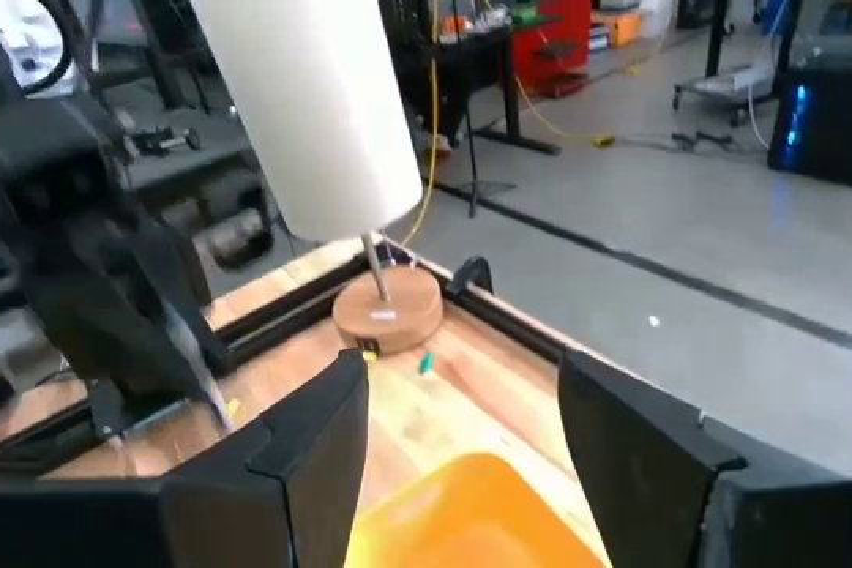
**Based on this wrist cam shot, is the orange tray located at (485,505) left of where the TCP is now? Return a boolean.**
false

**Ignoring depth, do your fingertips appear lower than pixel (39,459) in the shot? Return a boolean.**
false

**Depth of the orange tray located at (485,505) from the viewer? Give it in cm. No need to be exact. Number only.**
41

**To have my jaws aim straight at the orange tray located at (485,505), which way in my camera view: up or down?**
down

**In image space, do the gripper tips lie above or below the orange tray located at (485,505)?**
above

